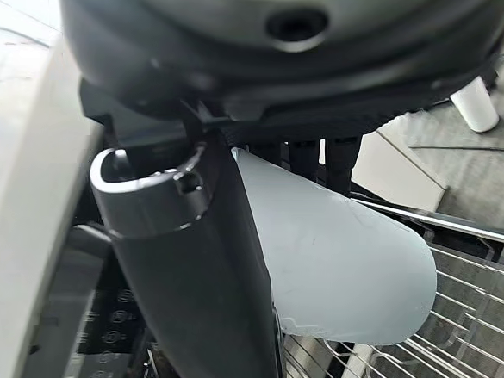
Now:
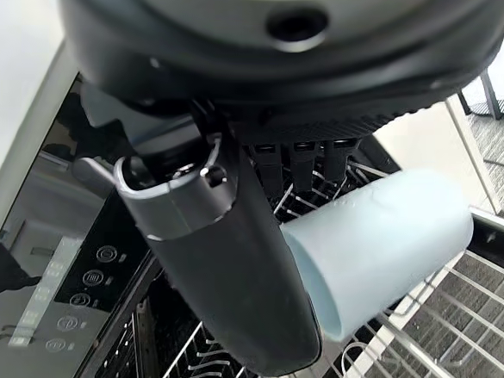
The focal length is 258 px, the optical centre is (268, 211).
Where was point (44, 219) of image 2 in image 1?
[72, 296]
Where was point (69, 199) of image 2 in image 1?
[87, 277]
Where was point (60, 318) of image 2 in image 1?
[94, 369]
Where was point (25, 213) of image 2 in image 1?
[58, 295]
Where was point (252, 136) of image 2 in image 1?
on the gripper
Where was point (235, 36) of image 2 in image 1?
on the gripper
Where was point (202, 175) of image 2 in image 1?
moved
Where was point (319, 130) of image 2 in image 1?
on the gripper
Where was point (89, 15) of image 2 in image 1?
on the gripper
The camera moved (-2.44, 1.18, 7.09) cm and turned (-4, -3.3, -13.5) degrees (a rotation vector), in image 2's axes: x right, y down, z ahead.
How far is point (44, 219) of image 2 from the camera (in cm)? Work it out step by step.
Same point in image 1: (72, 296)
Lens distortion: small
Corrected for the turn = (72, 296) rotated by (4, 3.3, 13.5) degrees = (85, 230)
Disparity in x = 85 - 44 = 41 px
Pixels from centre = 85 - 268 = -183 px
Depth = (focal length * move right - pixels from centre * move ahead) / disparity = (258 * (-2.44) - (-183) * 7.09) / 41 = (-629.52 - (-1297.47)) / 41 = 667.95 / 41 = 16.3 cm
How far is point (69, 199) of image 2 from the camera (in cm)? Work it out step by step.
Same point in image 1: (87, 277)
Lens distortion: small
Corrected for the turn = (87, 277) rotated by (4, 3.3, 13.5) degrees = (102, 216)
Disparity in x = 102 - 69 = 33 px
Pixels from centre = 102 - 268 = -166 px
Depth = (focal length * move right - pixels from centre * move ahead) / disparity = (258 * (-2.44) - (-166) * 7.09) / 33 = (-629.52 - (-1176.94)) / 33 = 547.42 / 33 = 16.6 cm
